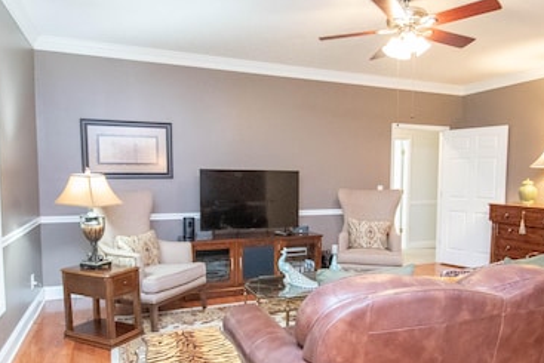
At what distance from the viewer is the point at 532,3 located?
2.92 metres

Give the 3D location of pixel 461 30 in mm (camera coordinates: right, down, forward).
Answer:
(1694, -1337, 3499)

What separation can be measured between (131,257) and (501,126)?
4722 mm

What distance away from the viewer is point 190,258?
3.87m

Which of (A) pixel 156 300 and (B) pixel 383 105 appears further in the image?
(B) pixel 383 105

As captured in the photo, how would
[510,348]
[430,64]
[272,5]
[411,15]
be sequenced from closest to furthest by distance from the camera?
1. [510,348]
2. [411,15]
3. [272,5]
4. [430,64]

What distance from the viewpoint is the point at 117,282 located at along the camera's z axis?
2.99 meters

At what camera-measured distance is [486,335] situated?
132 cm

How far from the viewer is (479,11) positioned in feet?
7.41

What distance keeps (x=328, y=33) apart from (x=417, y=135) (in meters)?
3.70

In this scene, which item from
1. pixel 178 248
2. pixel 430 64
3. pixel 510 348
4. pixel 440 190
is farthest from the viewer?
pixel 440 190

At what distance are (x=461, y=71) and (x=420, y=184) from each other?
242 centimetres

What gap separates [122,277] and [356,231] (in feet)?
8.71

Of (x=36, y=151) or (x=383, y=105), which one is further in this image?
(x=383, y=105)

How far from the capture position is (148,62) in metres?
4.29

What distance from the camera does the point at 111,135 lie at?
4.18 meters

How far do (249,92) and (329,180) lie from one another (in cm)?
148

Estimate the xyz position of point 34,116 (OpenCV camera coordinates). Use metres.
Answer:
(-2.24, -0.61, 3.92)

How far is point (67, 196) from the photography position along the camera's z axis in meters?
3.15

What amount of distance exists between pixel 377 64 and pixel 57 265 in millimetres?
4066

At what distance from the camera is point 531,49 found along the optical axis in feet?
13.1

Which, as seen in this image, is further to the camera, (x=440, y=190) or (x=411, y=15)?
(x=440, y=190)

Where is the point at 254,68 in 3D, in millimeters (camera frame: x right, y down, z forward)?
(-190, -1288, 4649)
